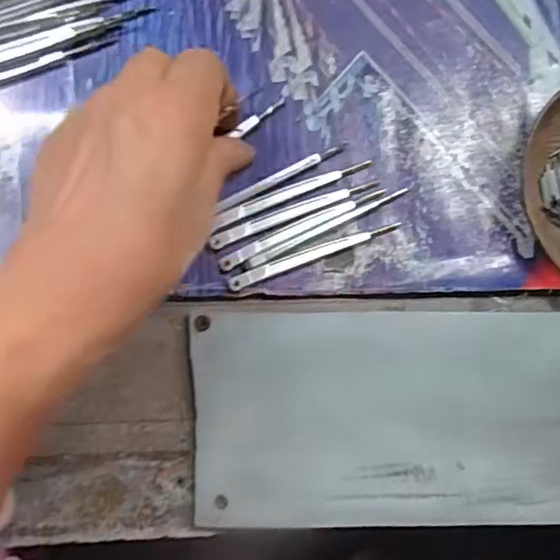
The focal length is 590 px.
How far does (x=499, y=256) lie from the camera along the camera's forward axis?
0.928 ft

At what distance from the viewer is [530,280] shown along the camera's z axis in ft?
0.92

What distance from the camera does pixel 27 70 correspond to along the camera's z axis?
0.29 m

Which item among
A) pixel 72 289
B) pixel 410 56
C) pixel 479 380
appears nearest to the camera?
pixel 72 289

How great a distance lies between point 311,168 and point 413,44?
8.4cm

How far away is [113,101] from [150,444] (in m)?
0.15

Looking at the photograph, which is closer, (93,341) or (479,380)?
(93,341)

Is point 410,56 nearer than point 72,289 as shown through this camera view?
No

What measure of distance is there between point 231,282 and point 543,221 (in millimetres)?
149

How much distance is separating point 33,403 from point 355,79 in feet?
0.67

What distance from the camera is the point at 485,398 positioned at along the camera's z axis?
10.44 inches

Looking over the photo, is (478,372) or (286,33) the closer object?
(478,372)

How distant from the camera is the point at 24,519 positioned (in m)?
0.27

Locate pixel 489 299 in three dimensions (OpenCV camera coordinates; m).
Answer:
(0.102, 0.010, 0.285)

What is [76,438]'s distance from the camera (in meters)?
0.28

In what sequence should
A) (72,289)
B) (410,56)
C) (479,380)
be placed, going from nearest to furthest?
(72,289) < (479,380) < (410,56)

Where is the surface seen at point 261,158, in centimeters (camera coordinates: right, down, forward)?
(-0.8, -5.9, 28.5)

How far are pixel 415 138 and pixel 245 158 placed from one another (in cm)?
8.5

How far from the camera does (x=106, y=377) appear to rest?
0.28 metres

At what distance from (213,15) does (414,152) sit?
0.12 meters

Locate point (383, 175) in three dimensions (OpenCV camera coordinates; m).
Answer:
(0.051, -0.052, 0.288)

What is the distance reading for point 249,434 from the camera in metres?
0.27

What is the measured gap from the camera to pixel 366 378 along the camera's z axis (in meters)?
0.27
